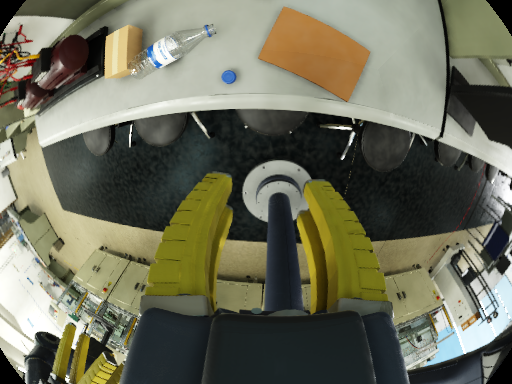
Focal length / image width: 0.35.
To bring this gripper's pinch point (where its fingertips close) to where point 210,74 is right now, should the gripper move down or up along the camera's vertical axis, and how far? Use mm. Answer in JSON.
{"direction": "up", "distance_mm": 271}

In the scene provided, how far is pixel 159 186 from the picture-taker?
1.429m

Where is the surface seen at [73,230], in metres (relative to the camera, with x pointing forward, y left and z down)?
(2.064, 3.384, 0.714)

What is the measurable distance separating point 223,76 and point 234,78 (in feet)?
0.081

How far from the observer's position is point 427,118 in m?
0.317

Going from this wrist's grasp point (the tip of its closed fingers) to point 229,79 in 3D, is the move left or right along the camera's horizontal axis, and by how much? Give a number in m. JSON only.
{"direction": "left", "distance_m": 0.065}

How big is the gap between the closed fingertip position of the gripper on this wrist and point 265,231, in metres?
1.468

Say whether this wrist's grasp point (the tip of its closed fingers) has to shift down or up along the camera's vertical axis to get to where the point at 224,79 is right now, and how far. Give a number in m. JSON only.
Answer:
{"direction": "up", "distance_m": 0.249}

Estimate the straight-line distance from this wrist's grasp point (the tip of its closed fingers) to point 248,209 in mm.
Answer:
1280

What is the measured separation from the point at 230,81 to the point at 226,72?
0.076 feet

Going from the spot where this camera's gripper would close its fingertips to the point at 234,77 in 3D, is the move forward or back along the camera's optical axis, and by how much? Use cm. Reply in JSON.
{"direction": "forward", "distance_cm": 18.1}

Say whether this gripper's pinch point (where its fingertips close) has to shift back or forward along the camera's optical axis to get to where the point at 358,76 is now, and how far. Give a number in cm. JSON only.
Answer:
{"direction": "forward", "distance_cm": 15.5}

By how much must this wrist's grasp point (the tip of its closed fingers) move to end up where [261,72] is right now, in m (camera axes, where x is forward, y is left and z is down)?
(0.183, -0.003, -0.265)

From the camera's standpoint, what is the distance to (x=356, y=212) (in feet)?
4.634

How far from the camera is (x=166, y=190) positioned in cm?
144.3

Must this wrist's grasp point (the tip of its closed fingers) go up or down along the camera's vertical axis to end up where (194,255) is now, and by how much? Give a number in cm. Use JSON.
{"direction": "down", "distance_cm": 1.8}

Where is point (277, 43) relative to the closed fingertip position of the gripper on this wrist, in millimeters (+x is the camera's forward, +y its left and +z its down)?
(141, -36, -320)

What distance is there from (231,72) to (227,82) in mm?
24

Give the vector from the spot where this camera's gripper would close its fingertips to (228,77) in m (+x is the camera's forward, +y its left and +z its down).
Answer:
(0.182, 0.067, -0.252)

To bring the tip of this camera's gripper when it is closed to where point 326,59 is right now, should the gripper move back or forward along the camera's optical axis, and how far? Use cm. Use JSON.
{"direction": "forward", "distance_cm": 14.8}
